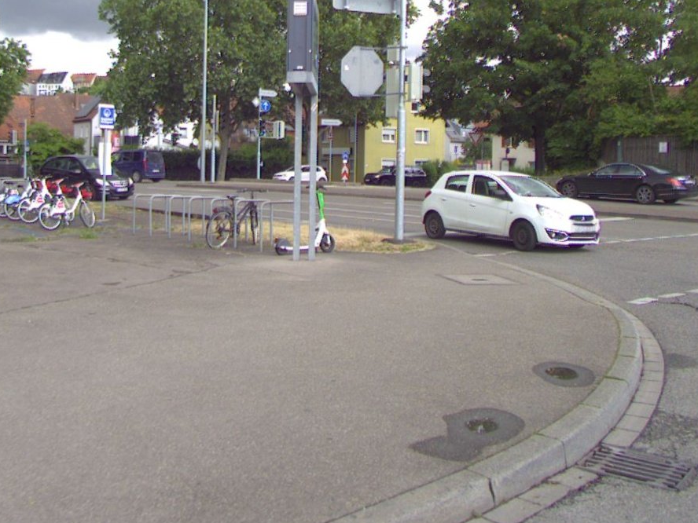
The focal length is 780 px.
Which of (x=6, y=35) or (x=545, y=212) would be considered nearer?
(x=545, y=212)

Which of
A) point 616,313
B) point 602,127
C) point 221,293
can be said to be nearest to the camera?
point 616,313

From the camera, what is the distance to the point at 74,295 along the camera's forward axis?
8542 mm

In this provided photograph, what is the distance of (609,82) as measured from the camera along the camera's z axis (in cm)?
3795

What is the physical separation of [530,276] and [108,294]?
589cm

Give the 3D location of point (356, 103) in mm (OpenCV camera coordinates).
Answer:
(520, -11284, 57899)

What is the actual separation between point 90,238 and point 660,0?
34093 millimetres

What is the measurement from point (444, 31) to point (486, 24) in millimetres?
6210

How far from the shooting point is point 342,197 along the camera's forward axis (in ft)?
92.7

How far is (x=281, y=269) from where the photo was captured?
11298mm

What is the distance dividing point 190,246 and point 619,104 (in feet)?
93.9

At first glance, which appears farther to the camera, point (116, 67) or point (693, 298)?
point (116, 67)

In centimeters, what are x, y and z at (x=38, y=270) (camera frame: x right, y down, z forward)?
(-425, 15, 1029)

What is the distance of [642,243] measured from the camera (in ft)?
55.3

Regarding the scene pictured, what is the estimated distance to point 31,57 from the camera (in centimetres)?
6294

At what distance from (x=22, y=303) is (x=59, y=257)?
13.7ft

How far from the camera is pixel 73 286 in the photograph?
9.17 metres

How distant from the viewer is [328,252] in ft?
43.5

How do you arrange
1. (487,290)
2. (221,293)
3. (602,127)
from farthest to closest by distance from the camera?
1. (602,127)
2. (487,290)
3. (221,293)

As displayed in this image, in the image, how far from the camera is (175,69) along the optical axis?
53.7m

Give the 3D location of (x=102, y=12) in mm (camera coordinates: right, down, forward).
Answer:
(-18818, -18307, 56500)

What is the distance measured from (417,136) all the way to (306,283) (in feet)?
223
